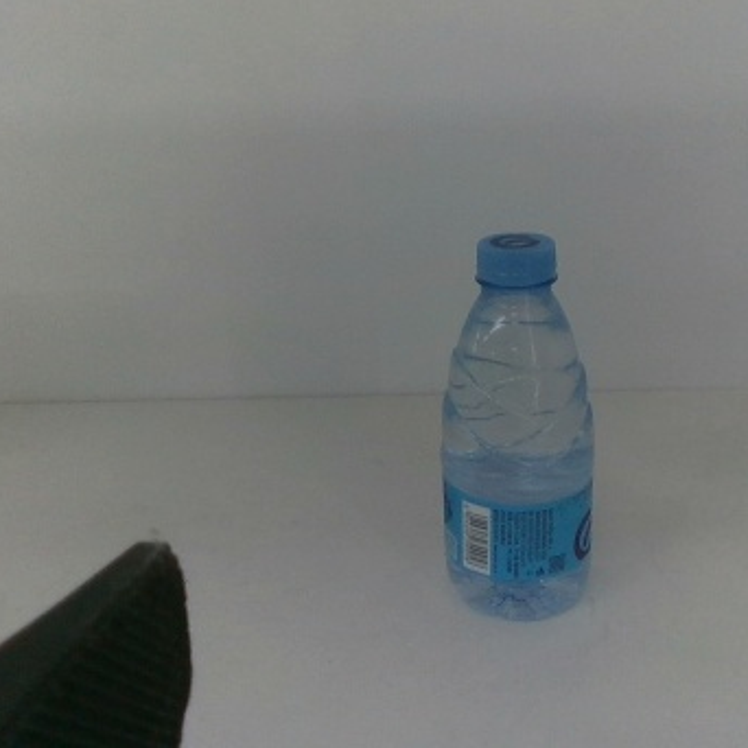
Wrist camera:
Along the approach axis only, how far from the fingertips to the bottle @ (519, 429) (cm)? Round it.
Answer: about 26 centimetres
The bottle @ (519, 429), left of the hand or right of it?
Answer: right
